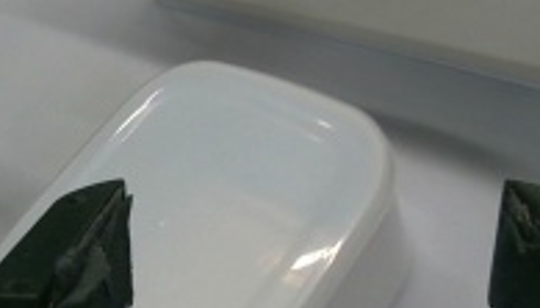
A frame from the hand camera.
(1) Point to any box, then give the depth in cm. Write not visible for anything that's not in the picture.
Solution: (231,259), 16.8 centimeters
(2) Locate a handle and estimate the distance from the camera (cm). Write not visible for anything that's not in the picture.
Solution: not visible
